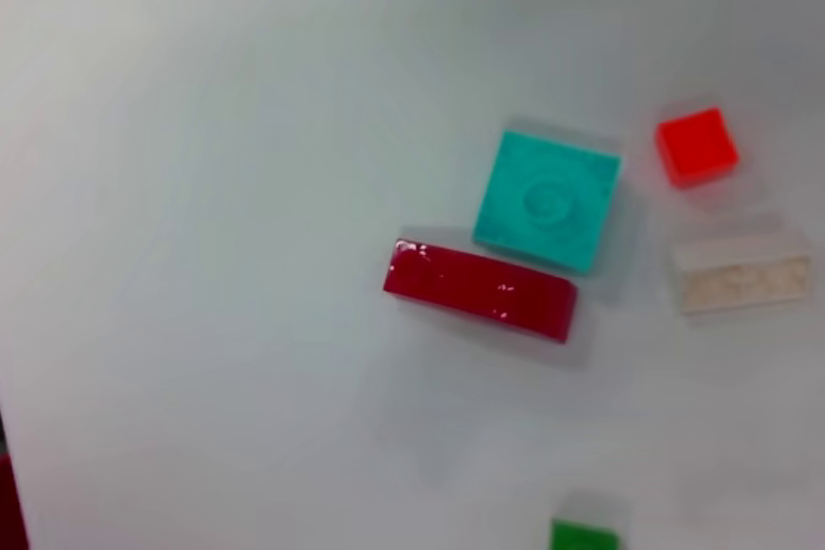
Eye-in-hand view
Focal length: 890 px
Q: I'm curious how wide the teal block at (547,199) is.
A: 1.3 in
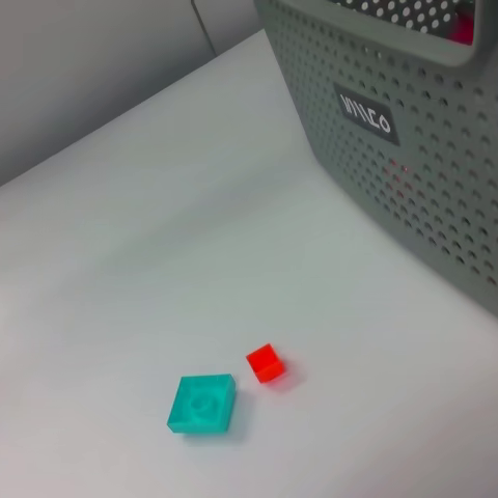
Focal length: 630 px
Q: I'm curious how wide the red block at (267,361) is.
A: 0.6 in
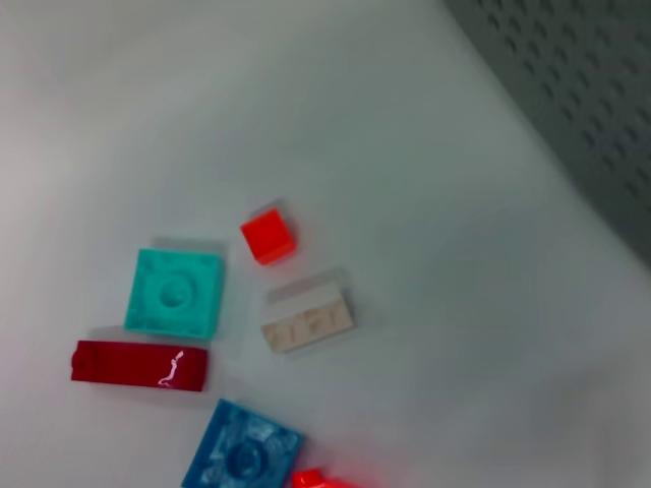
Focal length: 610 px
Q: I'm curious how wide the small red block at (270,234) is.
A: 0.6 in
